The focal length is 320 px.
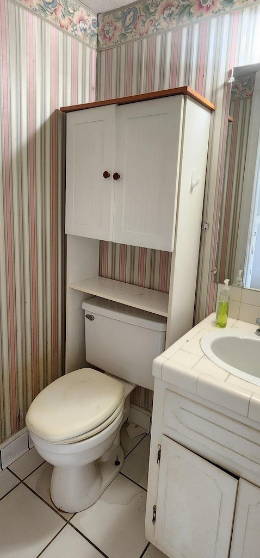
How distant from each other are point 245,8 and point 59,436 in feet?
5.81

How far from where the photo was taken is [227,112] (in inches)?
50.3

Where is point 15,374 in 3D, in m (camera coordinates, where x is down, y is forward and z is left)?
(0.46, 1.60, 0.55)

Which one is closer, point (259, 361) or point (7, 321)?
point (259, 361)

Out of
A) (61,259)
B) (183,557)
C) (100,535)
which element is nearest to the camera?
(183,557)

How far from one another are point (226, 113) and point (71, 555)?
182 cm

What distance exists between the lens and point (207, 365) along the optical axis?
103 centimetres

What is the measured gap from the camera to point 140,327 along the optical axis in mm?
1510

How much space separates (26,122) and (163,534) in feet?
5.58

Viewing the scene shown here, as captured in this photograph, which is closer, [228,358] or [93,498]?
[228,358]

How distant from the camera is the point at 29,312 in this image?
5.27ft

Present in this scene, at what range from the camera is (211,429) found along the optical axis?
97 centimetres

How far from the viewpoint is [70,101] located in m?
1.57

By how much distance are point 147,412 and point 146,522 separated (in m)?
0.61

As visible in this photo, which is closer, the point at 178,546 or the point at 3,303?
the point at 178,546

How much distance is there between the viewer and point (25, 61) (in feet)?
4.34

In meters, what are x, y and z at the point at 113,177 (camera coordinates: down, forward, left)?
(-0.44, 1.35, 0.07)

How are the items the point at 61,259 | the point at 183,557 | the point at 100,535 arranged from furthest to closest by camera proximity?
the point at 61,259, the point at 100,535, the point at 183,557

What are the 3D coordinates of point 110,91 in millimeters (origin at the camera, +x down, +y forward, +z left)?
(-998, 1631, 105)

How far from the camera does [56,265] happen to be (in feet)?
5.58

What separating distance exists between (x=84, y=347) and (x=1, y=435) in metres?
0.58

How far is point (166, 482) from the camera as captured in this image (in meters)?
1.13

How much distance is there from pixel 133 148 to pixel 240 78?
1.67 ft
